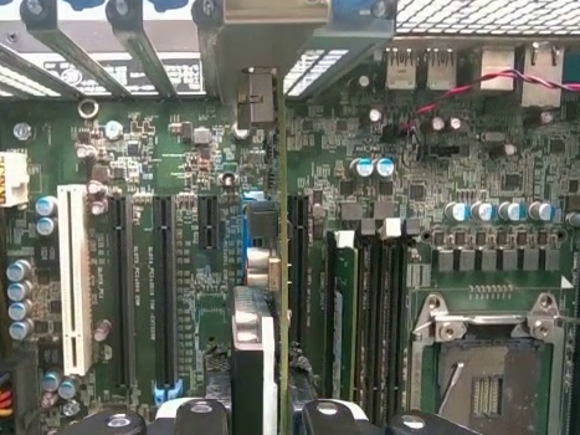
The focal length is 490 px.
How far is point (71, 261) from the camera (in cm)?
21.9
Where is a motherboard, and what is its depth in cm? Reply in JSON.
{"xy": [437, 220], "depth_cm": 23.1}
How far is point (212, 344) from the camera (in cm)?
23.5
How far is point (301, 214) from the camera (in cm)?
22.2
